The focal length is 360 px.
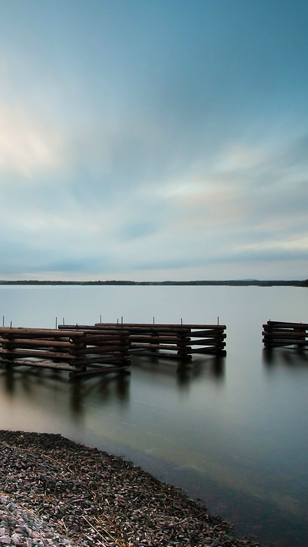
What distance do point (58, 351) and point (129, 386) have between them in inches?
141

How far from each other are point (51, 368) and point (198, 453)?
7919 millimetres

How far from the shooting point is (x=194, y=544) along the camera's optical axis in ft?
12.7

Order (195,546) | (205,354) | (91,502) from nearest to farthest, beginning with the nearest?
(195,546) < (91,502) < (205,354)

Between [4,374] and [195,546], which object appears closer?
[195,546]

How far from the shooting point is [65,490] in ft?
15.6

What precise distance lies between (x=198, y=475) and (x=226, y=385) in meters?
6.67

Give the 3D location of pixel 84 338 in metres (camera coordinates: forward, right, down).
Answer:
(12.77, -2.47, 2.36)

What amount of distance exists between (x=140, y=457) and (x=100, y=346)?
25.8ft

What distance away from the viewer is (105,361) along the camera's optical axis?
45.4ft

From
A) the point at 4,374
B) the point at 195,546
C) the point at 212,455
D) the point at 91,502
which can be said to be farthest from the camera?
the point at 4,374

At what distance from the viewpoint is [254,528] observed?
438 centimetres

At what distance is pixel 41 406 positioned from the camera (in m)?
9.59

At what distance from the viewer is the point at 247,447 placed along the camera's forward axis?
6.93 m

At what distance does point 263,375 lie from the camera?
13822mm

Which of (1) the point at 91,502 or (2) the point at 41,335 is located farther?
(2) the point at 41,335

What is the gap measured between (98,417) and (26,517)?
5091mm

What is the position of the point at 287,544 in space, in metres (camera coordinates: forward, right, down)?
(4.06, 1.56, 3.19)

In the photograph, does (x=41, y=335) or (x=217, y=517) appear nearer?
(x=217, y=517)

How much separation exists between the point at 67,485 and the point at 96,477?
523 millimetres

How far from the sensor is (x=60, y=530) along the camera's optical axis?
12.2 feet

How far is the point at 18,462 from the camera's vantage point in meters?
5.51

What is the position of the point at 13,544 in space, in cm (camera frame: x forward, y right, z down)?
(300, -120, 232)
